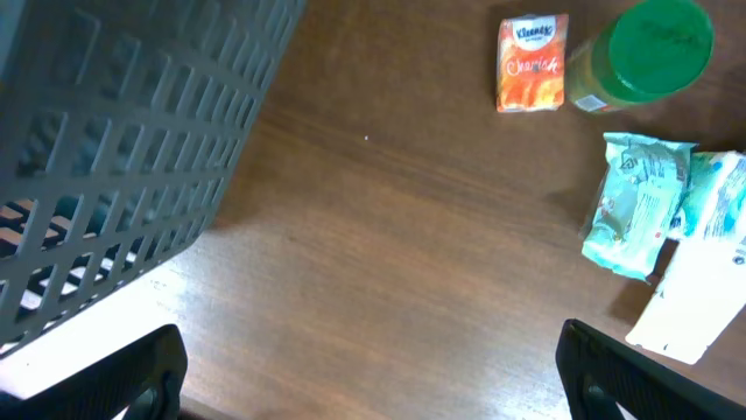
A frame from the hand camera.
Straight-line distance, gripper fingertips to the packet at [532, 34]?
Approx. 314 mm
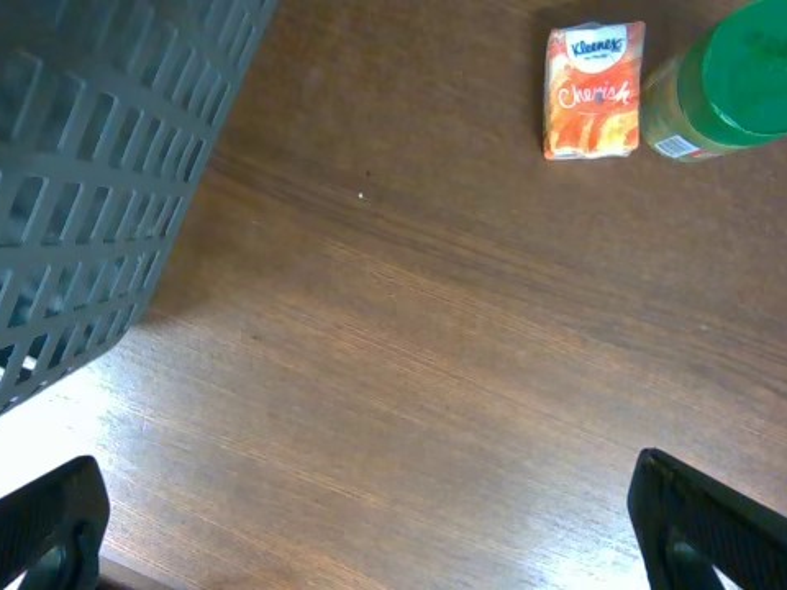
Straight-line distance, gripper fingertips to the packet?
Approx. 313 mm
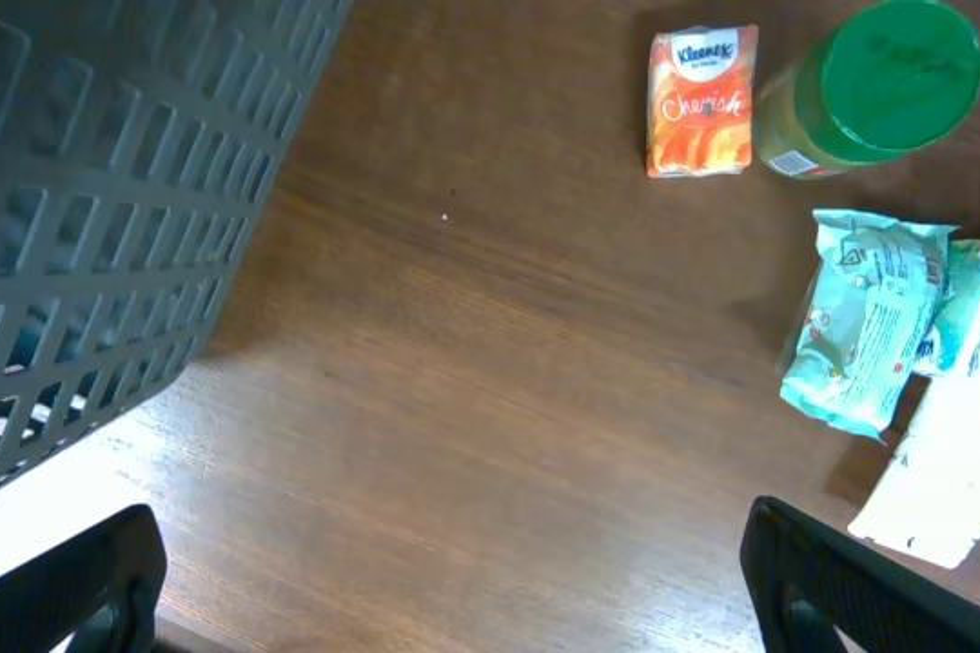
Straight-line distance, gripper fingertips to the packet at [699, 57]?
Approx. 314 mm
